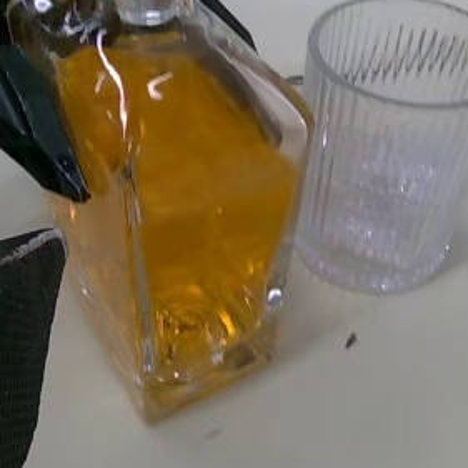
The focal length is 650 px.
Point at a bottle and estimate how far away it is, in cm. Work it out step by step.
Position in the image: (187, 134)
Endpoints: (78, 158), (299, 96)
Apparent span = sqrt((299 - 78)**2 + (158 - 96)**2) = 230 px
True span ~ 5.9 cm
Depth = focal length * true span / apparent span = 650 * 5.9 / 230 = 16.7 cm
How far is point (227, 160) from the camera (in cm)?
16.1
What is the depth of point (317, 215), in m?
0.243
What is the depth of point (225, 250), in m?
0.178
